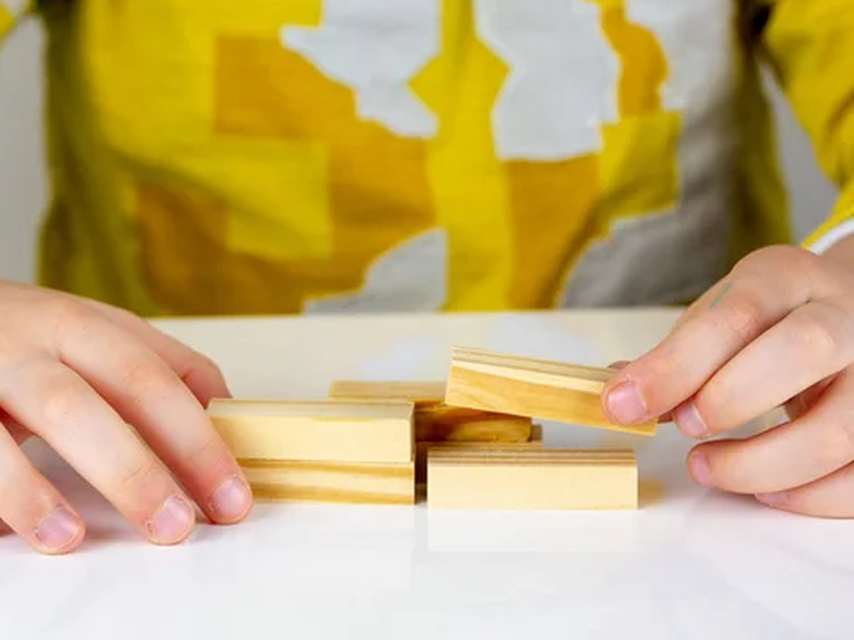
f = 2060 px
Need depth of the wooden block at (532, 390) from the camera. That's 55.1 cm.
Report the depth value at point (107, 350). I'd say 57.0 cm.
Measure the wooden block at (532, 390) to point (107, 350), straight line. Estimated: 11.8 cm.
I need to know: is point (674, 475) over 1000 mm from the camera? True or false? False
